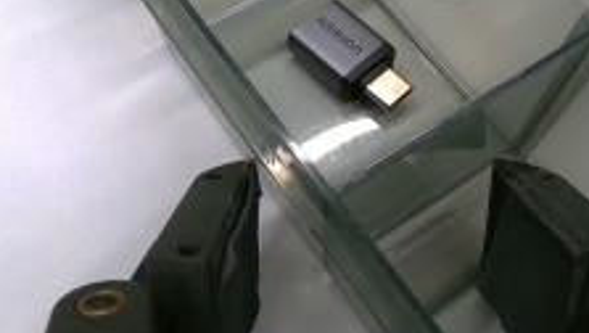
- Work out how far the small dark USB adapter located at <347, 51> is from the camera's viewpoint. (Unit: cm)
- 11.9 centimeters from the camera.
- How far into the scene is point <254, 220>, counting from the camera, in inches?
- Looks like 3.5 inches.
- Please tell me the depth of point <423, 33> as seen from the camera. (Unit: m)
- Roughly 0.124 meters.
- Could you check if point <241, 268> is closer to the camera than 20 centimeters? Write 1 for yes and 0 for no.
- 1
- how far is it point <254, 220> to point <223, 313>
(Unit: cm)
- It comes to 2.5 centimeters.
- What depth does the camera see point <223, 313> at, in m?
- Its depth is about 0.067 meters.
